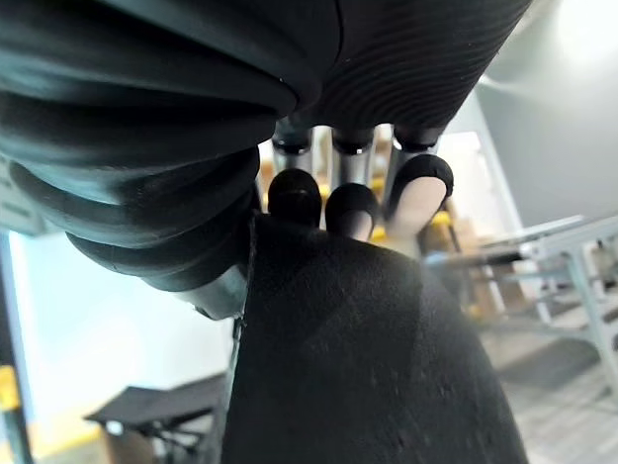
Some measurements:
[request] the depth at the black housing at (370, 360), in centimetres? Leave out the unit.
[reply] 6.6
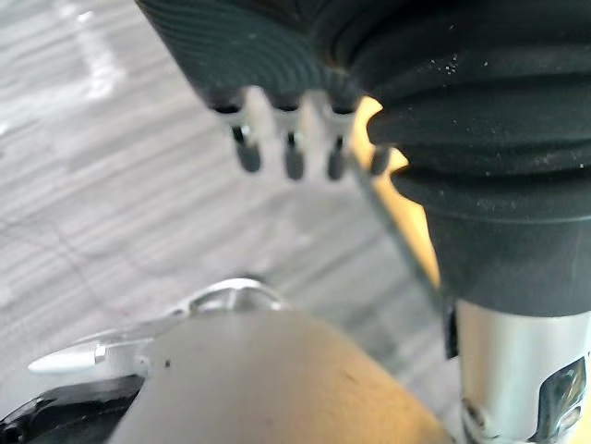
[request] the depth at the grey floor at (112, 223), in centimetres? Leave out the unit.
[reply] 54.9
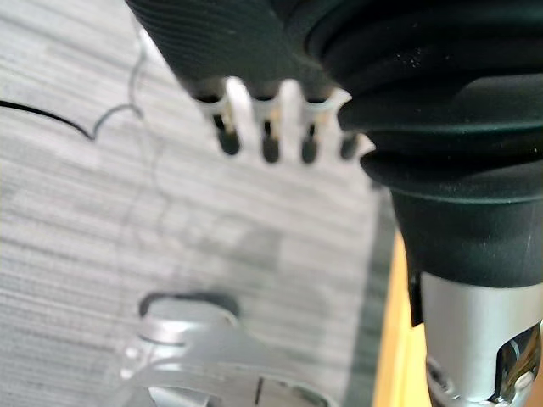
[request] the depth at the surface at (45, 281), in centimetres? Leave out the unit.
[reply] 48.6
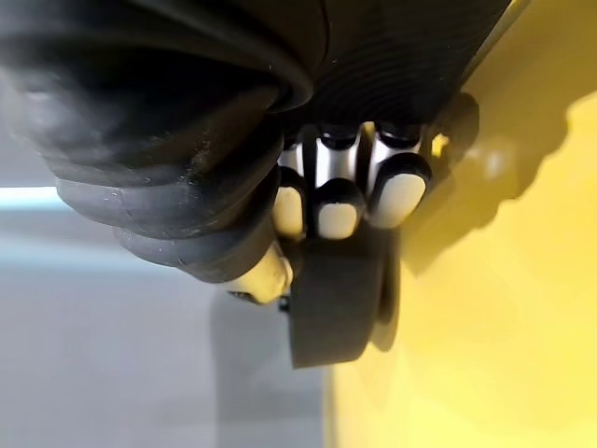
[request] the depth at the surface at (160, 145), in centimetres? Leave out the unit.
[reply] 4.5
